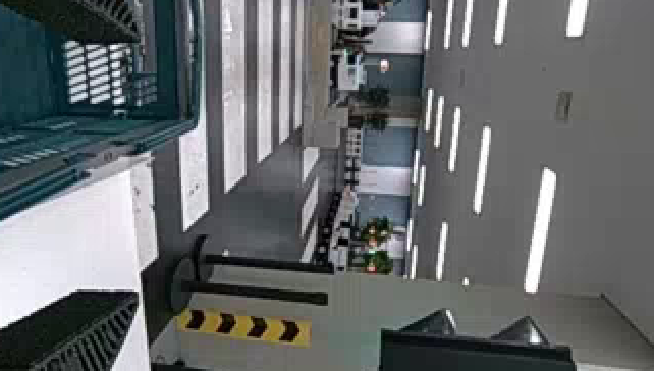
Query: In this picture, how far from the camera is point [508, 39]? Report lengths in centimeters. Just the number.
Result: 553.5
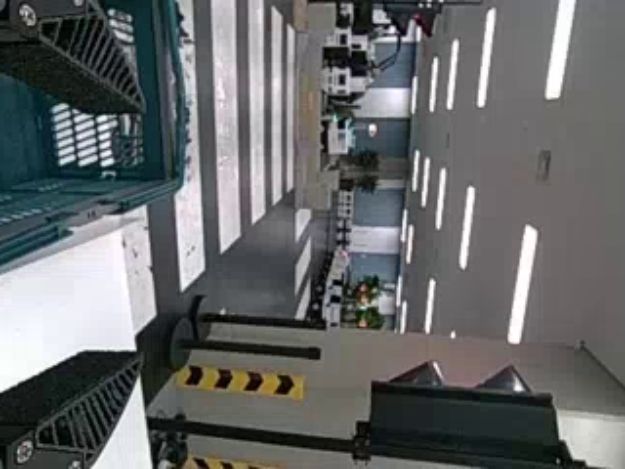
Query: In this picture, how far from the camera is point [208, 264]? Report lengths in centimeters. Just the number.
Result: 306.0
